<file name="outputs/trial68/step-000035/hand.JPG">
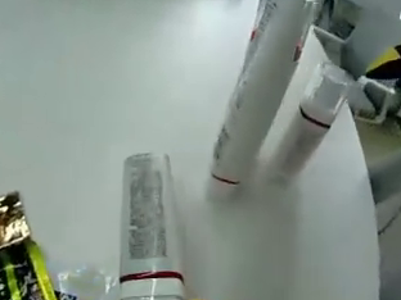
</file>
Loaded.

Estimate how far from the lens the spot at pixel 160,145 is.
roughly 10.3 inches
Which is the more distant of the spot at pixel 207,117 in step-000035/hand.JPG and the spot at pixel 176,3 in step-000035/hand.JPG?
the spot at pixel 176,3 in step-000035/hand.JPG
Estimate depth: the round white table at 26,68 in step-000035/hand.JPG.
roughly 12.6 inches
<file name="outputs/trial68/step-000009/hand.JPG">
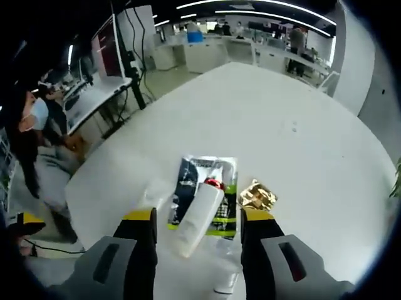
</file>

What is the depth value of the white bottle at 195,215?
roughly 7.0 inches
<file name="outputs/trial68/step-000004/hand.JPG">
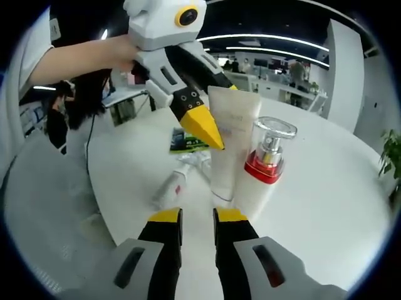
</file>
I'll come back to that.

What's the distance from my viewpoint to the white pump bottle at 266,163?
roughly 4.3 inches
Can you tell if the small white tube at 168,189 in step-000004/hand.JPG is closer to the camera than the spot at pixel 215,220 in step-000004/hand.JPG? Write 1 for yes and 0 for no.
0
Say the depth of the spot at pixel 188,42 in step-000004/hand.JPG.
roughly 5.0 inches
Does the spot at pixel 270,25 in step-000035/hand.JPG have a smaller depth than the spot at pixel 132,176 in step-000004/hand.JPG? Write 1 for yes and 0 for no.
1
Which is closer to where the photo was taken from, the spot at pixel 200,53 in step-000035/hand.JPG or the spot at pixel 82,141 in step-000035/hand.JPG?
the spot at pixel 82,141 in step-000035/hand.JPG
